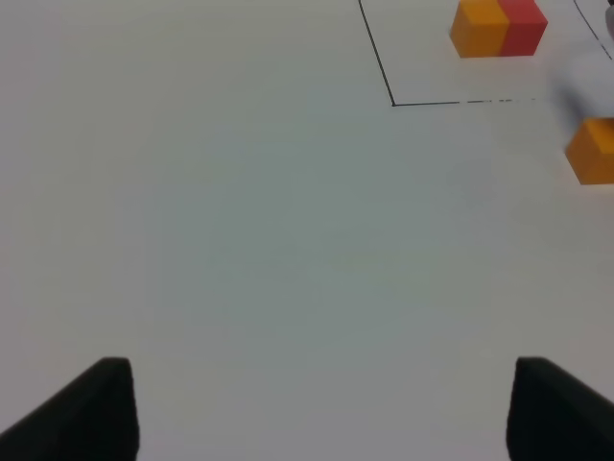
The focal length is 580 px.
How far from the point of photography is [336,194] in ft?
1.453

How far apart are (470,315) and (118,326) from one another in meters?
0.223

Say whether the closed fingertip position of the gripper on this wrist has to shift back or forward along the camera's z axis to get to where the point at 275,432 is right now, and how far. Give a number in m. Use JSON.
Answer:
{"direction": "forward", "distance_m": 0.199}

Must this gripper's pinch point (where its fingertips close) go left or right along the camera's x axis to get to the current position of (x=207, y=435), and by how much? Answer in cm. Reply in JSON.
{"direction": "left", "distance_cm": 6.0}

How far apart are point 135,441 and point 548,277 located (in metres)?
0.347

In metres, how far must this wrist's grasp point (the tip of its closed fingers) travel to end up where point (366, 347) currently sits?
0.242

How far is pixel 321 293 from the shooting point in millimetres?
384

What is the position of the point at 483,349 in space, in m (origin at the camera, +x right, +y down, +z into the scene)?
(0.107, 0.072, 0.366)

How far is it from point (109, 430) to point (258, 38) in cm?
50.8

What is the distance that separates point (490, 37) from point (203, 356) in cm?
41.3

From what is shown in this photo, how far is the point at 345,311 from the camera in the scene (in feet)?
1.233

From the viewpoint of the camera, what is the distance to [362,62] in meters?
0.556

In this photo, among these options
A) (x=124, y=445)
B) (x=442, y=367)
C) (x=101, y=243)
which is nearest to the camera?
(x=124, y=445)

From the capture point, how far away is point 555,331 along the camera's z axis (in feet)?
1.243

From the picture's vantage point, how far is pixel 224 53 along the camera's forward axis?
0.547 meters

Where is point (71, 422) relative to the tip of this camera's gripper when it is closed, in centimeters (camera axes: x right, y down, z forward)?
(-4.3, 0.1, -2.6)

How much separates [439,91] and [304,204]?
19.4cm

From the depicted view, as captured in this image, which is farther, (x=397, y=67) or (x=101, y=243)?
(x=397, y=67)

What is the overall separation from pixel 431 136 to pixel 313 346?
0.228 metres

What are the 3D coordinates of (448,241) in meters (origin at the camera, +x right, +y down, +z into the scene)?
(0.099, 0.005, 0.422)

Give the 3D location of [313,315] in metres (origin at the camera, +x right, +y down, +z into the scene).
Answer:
(0.001, 0.052, 0.372)

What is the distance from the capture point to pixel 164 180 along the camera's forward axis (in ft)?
1.445

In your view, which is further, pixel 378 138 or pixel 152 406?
pixel 378 138

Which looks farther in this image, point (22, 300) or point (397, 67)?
point (397, 67)

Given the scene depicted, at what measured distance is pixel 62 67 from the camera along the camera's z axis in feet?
1.690

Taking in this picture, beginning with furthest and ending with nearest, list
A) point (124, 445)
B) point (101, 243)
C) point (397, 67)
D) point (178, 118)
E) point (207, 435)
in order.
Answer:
point (397, 67)
point (178, 118)
point (101, 243)
point (207, 435)
point (124, 445)

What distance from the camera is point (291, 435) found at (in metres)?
0.322
